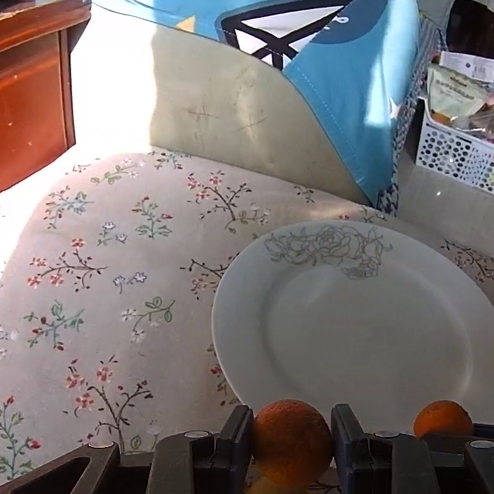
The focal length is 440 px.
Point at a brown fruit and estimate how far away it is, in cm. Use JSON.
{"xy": [293, 446], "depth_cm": 12.9}
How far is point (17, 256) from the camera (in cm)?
28.4
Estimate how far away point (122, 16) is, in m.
0.311
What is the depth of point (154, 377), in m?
0.244
